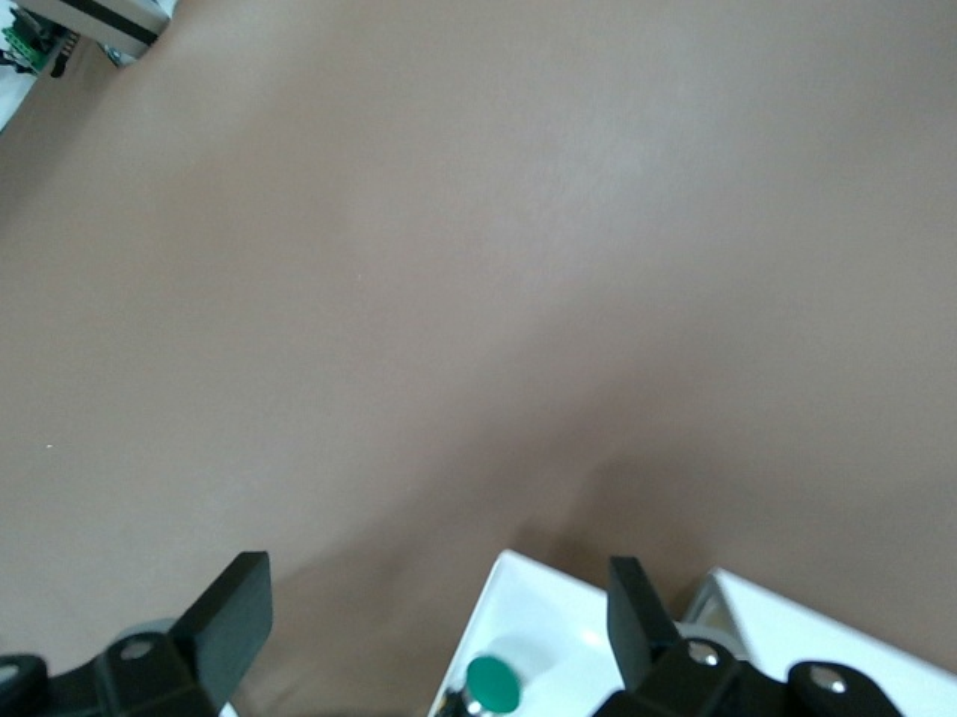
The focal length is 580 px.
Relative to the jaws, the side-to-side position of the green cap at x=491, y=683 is 18 millimetres to the right.
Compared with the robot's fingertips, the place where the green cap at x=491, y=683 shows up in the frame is lower.
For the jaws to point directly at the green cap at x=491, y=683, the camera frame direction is down.
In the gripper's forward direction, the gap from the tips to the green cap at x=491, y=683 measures 180 millimetres.
